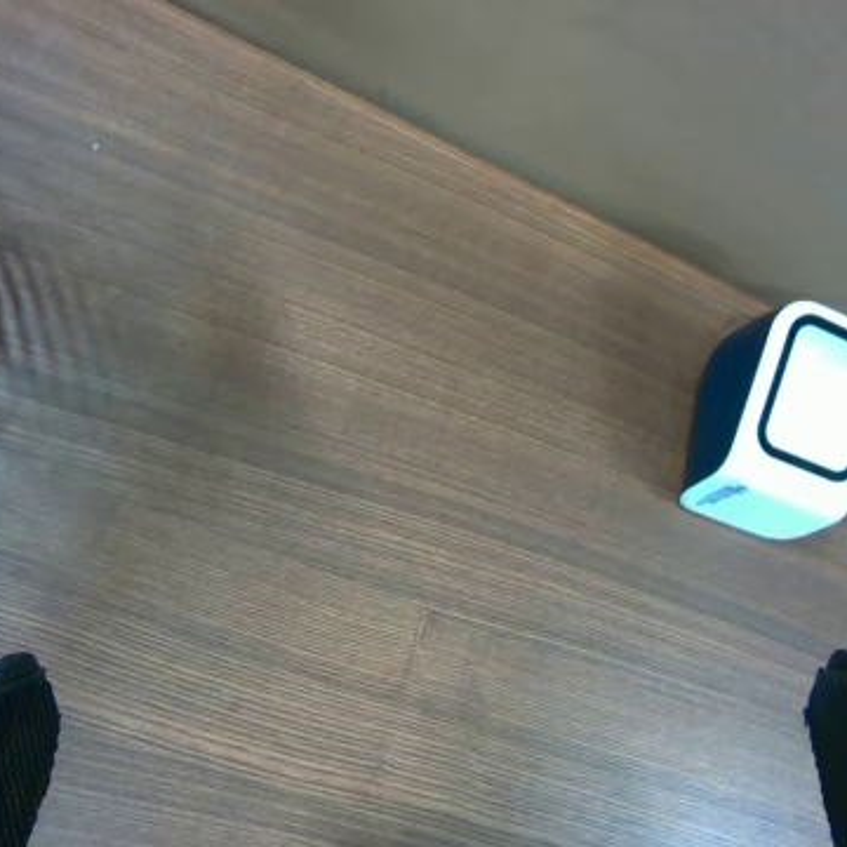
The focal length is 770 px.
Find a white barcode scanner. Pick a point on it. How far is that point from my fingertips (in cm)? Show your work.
Where the fingertips would meet: at (430, 696), depth ≈ 9.5 cm
White barcode scanner: at (798, 377), depth ≈ 42.6 cm
Forward = object depth - fingertip depth = 42.6 - 9.5 = 33.1 cm
Right of the fingertips ≈ 20.3 cm
Down from the fingertips ≈ -6.1 cm
Total distance = √(forward² + right² + down²) = √(33.1² + 20.3² + (-6.1)²) = 39.3 cm
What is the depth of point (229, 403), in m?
0.401
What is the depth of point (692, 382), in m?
0.502
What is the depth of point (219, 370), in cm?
40.4
